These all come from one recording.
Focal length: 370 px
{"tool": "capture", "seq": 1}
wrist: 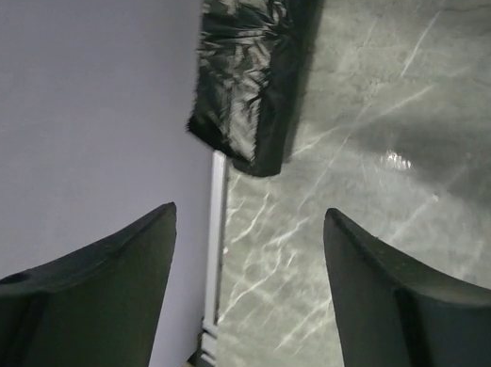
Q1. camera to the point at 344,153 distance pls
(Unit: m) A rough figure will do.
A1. 0.20 metres.

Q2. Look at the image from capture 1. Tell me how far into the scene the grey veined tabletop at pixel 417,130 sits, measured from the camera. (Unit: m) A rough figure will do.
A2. 0.17 metres.

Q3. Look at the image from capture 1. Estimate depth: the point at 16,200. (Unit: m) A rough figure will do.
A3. 0.18 metres.

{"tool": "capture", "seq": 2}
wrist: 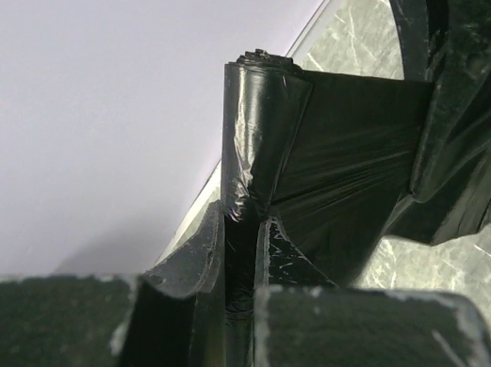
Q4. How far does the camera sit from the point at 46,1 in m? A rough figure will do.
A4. 0.41 metres.

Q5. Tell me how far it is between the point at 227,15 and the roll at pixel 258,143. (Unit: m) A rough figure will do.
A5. 0.51 metres.

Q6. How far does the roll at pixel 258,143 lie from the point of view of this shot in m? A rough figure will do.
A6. 0.12 metres.

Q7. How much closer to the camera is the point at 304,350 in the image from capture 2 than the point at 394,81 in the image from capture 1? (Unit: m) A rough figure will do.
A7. 0.14 metres.

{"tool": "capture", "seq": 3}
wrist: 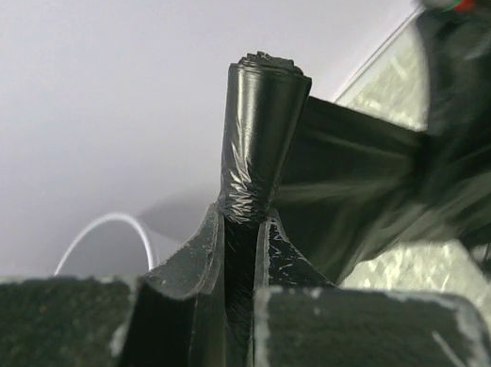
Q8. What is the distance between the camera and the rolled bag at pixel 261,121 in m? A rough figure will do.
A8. 0.12 metres.

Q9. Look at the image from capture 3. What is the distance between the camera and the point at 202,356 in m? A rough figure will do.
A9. 0.06 metres.

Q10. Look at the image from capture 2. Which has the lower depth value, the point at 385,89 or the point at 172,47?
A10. The point at 385,89.

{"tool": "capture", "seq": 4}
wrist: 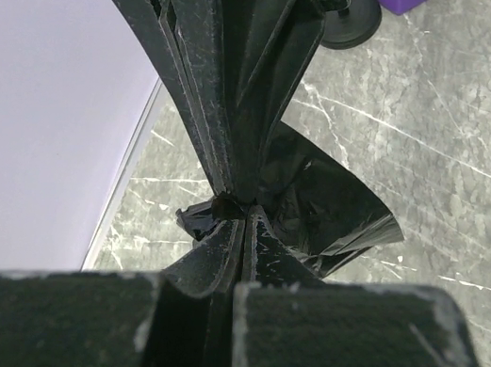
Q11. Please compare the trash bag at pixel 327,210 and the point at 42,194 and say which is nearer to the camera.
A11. The trash bag at pixel 327,210.

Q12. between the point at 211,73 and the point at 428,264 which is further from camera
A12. The point at 428,264.

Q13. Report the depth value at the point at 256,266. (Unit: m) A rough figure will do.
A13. 0.09 metres.

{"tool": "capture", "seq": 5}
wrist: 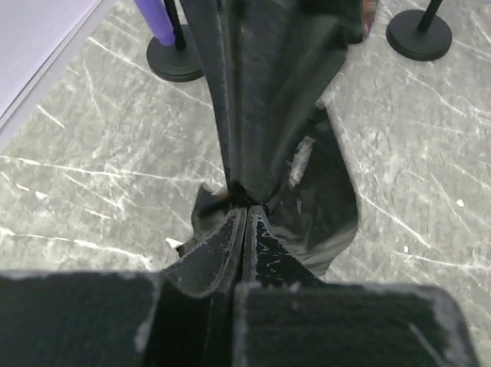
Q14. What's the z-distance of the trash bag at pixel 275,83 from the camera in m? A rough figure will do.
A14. 0.12 metres.

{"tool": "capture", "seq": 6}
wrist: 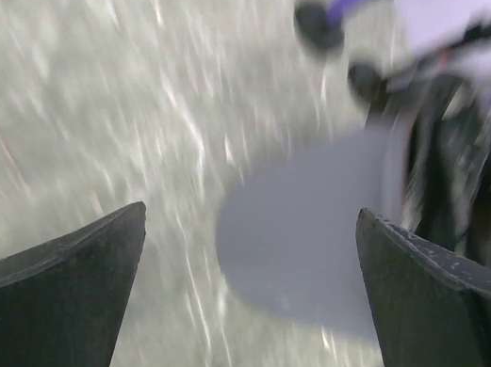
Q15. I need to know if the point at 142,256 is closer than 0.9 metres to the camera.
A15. Yes.

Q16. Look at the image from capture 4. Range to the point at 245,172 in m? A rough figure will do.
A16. 0.14 metres.

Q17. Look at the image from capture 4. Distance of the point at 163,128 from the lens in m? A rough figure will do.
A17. 0.66 metres.

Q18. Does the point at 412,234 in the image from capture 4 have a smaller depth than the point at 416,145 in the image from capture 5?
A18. Yes.

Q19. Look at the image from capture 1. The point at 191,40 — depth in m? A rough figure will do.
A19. 0.23 metres.

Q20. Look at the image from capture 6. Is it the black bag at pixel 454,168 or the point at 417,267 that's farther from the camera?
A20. The black bag at pixel 454,168.

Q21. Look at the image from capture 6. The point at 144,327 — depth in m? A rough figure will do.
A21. 0.39 metres.

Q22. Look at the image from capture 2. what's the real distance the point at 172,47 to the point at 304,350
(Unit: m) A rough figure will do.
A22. 0.55 metres.

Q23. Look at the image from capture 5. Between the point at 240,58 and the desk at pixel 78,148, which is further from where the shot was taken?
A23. The desk at pixel 78,148.

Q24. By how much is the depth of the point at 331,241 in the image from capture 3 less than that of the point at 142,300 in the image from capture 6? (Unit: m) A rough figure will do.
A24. 0.21 metres.

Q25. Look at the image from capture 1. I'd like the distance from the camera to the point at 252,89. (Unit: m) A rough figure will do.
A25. 0.19 metres.

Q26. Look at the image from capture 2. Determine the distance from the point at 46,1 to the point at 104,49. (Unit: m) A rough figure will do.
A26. 0.08 metres.

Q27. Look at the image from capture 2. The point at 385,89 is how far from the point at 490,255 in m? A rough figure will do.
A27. 0.38 metres.

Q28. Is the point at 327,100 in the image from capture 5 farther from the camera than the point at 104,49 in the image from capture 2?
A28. Yes.

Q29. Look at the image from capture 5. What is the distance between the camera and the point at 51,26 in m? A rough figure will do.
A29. 0.62 metres.

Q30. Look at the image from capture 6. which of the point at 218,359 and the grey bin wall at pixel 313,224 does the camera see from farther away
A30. The point at 218,359.

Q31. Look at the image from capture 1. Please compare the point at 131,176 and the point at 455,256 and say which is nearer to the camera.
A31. The point at 455,256.

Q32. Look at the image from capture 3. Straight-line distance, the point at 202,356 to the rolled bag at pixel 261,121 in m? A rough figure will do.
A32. 0.08 metres.

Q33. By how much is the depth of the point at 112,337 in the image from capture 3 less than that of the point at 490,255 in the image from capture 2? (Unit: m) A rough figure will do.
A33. 0.38 metres.

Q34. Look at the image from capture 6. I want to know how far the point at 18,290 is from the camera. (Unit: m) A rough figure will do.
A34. 0.08 metres.

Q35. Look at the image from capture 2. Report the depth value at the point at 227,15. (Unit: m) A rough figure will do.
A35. 0.56 metres.

